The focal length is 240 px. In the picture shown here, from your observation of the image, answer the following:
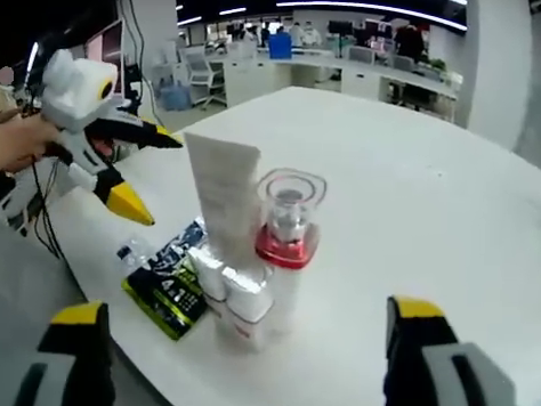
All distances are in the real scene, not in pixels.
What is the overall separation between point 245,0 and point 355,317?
5980 mm

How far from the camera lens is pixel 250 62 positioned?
98.00 inches

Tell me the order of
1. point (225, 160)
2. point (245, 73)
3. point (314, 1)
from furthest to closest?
point (314, 1) → point (245, 73) → point (225, 160)

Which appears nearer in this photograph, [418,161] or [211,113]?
[418,161]

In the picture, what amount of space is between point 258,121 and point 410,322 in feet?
2.239

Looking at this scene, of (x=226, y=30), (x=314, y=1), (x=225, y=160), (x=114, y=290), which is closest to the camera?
(x=225, y=160)

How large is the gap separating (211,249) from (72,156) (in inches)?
6.44

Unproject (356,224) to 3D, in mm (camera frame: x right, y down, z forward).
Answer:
(129, 32, 341)

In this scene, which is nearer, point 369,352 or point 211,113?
point 369,352

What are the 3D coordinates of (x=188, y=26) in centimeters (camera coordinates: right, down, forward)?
(-176.9, -406.4, 417.4)

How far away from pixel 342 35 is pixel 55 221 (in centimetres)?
482.9

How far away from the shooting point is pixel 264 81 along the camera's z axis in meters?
2.530

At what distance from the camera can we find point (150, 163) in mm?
499

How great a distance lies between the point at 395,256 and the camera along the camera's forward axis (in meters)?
0.290

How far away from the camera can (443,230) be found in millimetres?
319

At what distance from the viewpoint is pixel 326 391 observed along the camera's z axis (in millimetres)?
165

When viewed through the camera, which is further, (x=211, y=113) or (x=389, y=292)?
(x=211, y=113)

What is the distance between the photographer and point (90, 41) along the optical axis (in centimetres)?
49.9

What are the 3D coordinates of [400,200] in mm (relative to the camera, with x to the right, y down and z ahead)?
(231, -4, 383)

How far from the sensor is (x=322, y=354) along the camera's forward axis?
19.7 centimetres

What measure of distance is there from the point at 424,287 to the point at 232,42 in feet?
10.466

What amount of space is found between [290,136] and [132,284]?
0.490m

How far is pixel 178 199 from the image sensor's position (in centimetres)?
39.4
